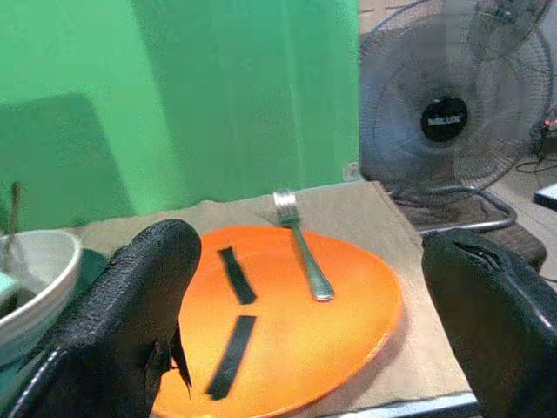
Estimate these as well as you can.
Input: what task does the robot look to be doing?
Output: Probably handling tableware, maybe the fork
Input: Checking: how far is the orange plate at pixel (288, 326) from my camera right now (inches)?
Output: About 10.8 inches.
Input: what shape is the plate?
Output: Round
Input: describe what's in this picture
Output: Two black gripper fingers frame an orange plate holding a fork and two dark strips, with a white bowl on the left, a green panel behind and a fan at the back right.
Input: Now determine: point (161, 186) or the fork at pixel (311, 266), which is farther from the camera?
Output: Point (161, 186).
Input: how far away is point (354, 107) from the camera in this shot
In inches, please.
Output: About 17.9 inches.
